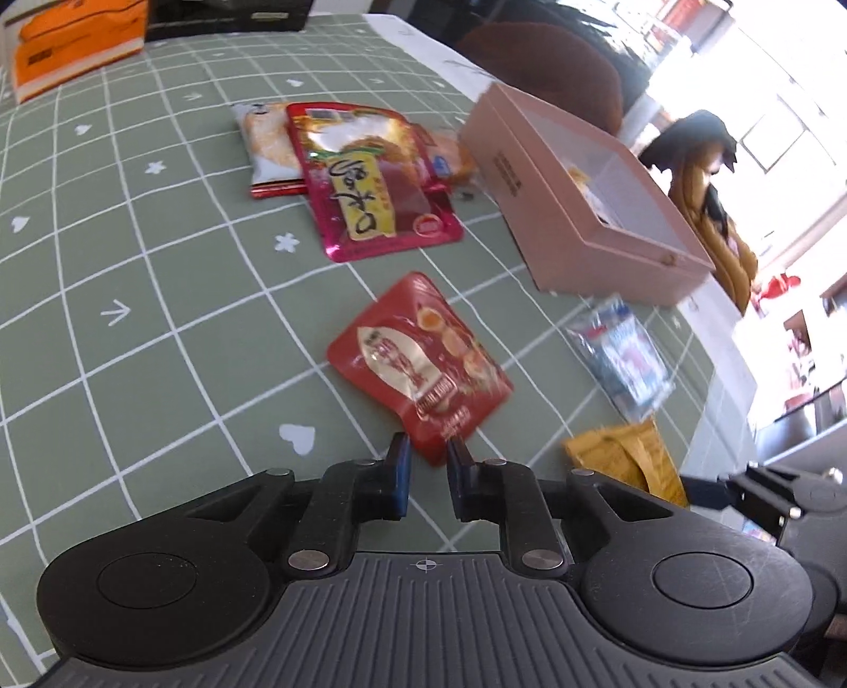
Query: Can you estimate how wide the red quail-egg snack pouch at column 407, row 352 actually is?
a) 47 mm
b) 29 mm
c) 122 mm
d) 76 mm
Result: d) 76 mm
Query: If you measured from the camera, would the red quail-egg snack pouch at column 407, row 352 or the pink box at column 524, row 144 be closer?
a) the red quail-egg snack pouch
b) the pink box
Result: a) the red quail-egg snack pouch
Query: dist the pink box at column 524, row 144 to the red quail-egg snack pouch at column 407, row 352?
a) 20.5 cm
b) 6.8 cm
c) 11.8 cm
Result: a) 20.5 cm
